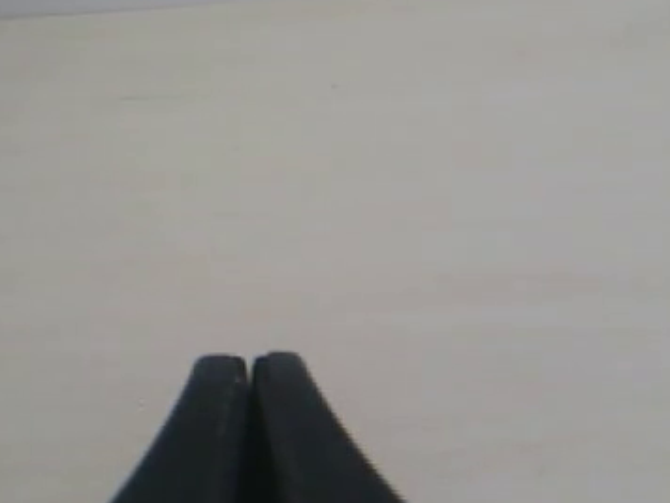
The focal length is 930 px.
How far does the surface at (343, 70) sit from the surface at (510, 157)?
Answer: Somewhere around 131 mm.
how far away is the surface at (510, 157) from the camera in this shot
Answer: Close to 495 mm.
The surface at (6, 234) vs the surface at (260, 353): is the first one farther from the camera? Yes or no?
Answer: Yes.
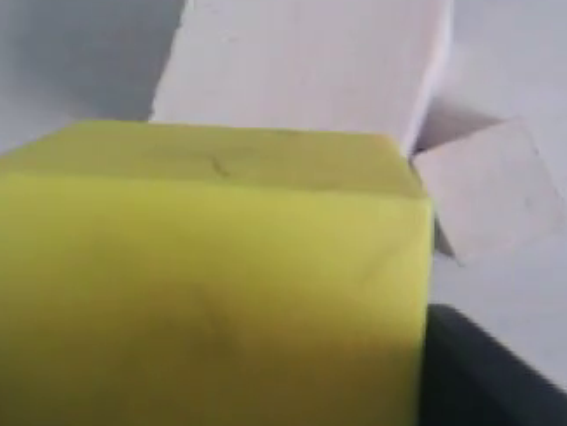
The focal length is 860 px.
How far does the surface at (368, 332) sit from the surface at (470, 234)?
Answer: Somewhere around 205 mm.
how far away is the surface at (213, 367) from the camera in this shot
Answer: Close to 101 mm.
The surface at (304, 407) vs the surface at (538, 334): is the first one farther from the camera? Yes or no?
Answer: No.
